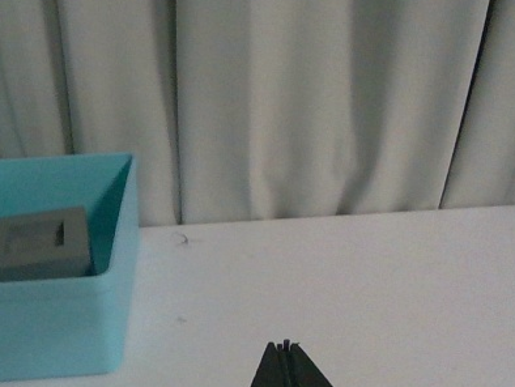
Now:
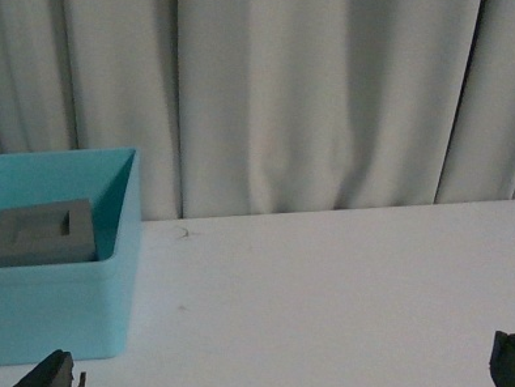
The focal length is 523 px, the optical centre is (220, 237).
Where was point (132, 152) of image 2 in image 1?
[129, 157]
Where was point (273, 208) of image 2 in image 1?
[275, 214]
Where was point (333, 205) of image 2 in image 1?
[336, 211]
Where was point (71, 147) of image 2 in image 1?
[66, 150]
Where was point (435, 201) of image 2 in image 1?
[441, 207]
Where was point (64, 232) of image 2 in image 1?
[59, 242]
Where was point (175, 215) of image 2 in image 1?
[174, 220]
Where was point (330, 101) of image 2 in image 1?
[333, 104]
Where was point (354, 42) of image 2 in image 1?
[359, 44]
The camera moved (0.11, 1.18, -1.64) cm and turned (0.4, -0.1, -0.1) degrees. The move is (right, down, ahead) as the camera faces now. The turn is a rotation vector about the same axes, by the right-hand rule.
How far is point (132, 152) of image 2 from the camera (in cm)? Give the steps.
Match in image 1: (129, 157)
Lens distortion: small
Corrected for the turn = (129, 157) rotated by (-0.4, 0.1, 0.1) degrees = (130, 161)
Parallax in y = 161 - 152 = 9 px, too small to triangulate
Estimated depth: about 57.4 cm
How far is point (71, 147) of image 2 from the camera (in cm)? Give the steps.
Match in image 1: (66, 150)
Lens distortion: small
Corrected for the turn = (66, 150) rotated by (-0.4, 0.1, 0.1) degrees = (67, 154)
Parallax in y = 154 - 147 = 7 px, too small to triangulate
Estimated depth: about 59.1 cm
